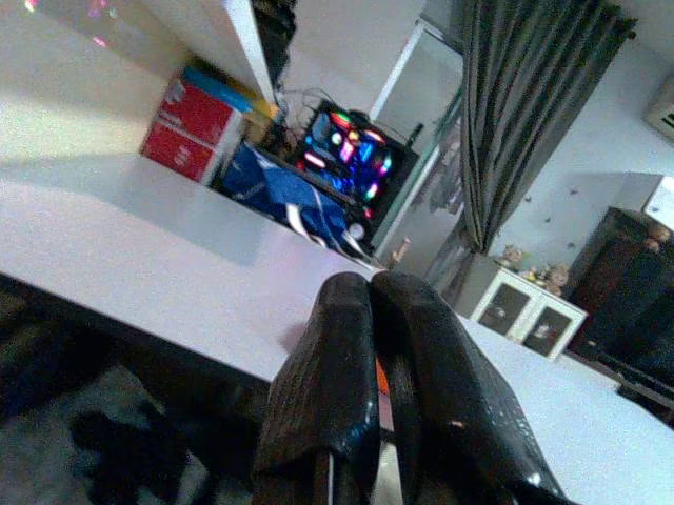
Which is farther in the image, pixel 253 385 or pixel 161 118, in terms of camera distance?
pixel 161 118

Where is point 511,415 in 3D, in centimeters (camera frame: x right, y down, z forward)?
(2.4, 2.4, 6.2)

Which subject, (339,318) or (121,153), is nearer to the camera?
(339,318)

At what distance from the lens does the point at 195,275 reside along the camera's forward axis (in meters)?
0.489

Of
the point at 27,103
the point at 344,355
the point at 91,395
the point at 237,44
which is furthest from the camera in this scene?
the point at 91,395

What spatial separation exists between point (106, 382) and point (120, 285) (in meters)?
0.605

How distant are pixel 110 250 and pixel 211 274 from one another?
0.116 meters

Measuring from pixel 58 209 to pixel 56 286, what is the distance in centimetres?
17.1

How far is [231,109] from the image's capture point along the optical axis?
3.136 feet

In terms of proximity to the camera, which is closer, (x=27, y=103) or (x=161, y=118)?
(x=27, y=103)

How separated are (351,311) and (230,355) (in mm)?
315

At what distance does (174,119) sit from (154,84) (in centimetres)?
10.4

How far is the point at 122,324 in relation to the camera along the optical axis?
0.333 meters

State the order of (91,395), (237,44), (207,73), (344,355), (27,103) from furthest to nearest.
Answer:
(207,73), (91,395), (237,44), (27,103), (344,355)

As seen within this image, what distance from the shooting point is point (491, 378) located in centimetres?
6.6

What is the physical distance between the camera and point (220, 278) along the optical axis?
0.515 meters

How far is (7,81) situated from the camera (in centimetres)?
43.3

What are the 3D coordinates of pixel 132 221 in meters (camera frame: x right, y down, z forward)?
(-0.265, -0.039, 0.540)

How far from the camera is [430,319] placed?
0.073m

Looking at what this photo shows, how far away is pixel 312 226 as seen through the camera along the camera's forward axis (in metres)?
1.125

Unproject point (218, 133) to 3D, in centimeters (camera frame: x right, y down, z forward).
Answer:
(-27.6, -26.6, 95.9)

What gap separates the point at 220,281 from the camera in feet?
1.668

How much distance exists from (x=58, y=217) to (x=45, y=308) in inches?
6.54
